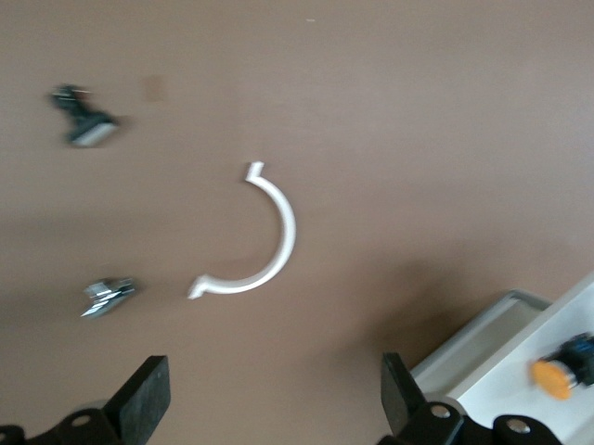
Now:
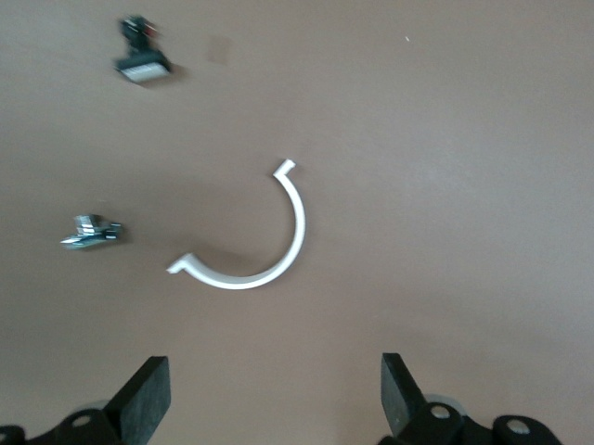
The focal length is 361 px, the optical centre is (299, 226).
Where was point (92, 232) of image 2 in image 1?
[110, 294]
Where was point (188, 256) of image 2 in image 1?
[204, 277]
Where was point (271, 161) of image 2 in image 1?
[239, 169]
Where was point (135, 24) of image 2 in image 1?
[68, 94]
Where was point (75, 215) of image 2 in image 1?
[85, 287]
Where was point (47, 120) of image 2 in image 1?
[20, 214]
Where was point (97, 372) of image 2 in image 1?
hidden
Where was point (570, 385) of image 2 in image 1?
[531, 246]
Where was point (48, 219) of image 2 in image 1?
[61, 301]
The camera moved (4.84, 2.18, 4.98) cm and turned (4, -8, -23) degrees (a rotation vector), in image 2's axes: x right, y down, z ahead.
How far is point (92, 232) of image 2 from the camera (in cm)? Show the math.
Match in image 1: (110, 294)
Lens distortion: small
Without the rotation = (110, 294) rotated by (-4, 8, 23) degrees = (152, 249)
Disparity in x = 152 - 92 = 60 px
Pixels from centre = 152 - 299 = -147 px
Depth = (focal length × move right - pixels from centre × move ahead) / disparity = (361 × 4.84 - (-147) × 4.98) / 60 = (1747.24 - (-732.06)) / 60 = 2479.3 / 60 = 41.3 cm
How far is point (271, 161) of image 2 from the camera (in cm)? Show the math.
Match in image 1: (239, 169)
Lens distortion: small
Without the rotation = (239, 169) rotated by (-4, 8, 23) degrees = (310, 186)
Disparity in x = 310 - 271 = 39 px
Pixels from centre = 310 - 299 = 11 px
Depth = (focal length × move right - pixels from centre × move ahead) / disparity = (361 × 4.84 - 11 × 4.98) / 39 = (1747.24 - 54.78) / 39 = 1692.46 / 39 = 43.4 cm
